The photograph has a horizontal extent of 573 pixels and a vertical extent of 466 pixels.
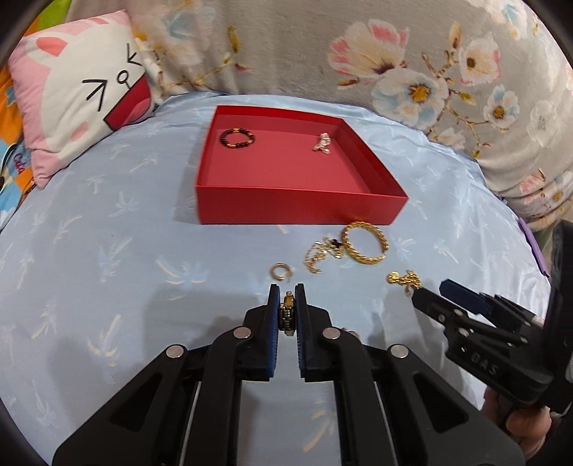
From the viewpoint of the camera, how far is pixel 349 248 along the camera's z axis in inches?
8.95

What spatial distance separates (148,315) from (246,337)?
0.405ft

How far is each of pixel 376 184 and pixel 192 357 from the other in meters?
0.311

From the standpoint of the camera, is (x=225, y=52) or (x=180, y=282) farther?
(x=225, y=52)

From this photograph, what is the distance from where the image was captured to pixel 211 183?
25.8cm

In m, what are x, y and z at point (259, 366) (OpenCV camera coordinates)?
(-0.009, 0.043, 0.062)

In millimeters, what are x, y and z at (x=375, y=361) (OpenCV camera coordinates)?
(31, 45, 63)

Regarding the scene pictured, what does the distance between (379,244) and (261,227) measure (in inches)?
5.50

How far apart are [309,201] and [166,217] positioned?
15.2cm

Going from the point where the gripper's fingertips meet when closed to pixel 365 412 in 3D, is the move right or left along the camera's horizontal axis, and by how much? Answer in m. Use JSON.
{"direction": "right", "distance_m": 0.020}

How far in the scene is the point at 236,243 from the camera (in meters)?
0.209

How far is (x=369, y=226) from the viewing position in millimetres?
257

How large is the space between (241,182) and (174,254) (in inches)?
5.01

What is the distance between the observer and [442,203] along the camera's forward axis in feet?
1.147

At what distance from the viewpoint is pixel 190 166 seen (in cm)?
27.4

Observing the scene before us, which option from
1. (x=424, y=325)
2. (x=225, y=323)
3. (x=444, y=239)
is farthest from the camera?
(x=444, y=239)

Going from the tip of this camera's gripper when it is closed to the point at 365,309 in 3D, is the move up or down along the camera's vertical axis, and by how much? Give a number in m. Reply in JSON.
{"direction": "down", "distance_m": 0.037}

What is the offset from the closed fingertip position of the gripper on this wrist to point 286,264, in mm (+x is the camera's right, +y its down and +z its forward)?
(0, -5, 74)

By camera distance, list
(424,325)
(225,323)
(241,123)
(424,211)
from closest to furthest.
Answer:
(225,323) < (424,325) < (424,211) < (241,123)

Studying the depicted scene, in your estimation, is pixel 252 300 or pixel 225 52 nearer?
pixel 252 300

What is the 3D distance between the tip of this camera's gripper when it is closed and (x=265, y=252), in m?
0.083

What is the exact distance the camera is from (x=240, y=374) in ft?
0.197

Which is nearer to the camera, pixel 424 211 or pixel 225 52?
pixel 424 211

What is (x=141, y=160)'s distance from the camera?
268 mm

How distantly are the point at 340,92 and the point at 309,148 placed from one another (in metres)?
0.247

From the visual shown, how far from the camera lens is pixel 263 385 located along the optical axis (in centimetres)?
13.0

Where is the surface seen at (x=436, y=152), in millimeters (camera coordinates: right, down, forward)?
(409, -219, 472)
